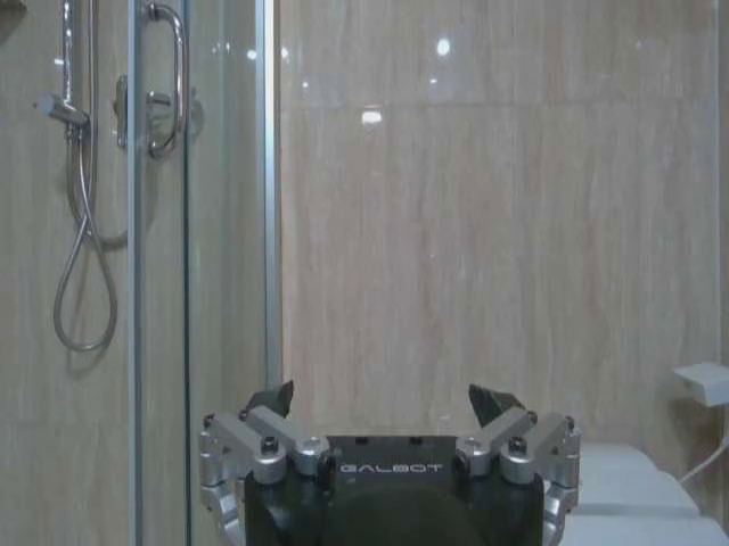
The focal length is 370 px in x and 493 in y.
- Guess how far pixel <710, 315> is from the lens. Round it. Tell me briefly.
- Looks like 91 cm.
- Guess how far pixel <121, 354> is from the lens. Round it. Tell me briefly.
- Looks like 97 cm.
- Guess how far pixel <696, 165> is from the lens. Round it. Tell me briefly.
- Looks like 91 cm.
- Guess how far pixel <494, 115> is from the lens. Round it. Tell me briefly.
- Looks like 93 cm.
